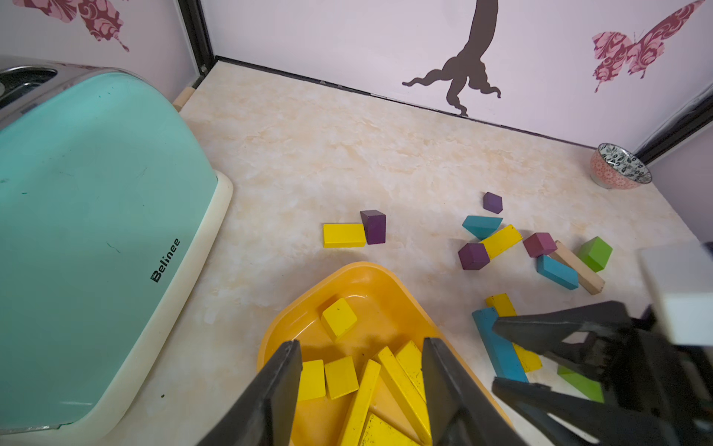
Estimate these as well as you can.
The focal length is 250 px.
- forward reach from the jaw tips to the yellow bar @ [500, 240]: 11.3 inches.
- the yellow bar @ [500, 240] left or right of hand: Right.
